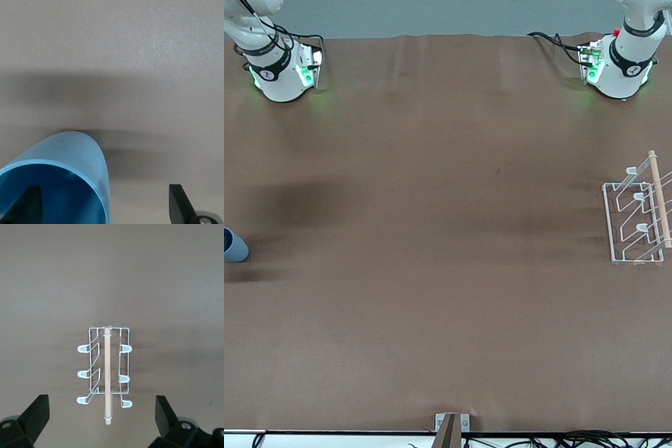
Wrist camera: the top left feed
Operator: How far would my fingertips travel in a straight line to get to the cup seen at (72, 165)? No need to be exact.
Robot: My estimate: 0.04 m.
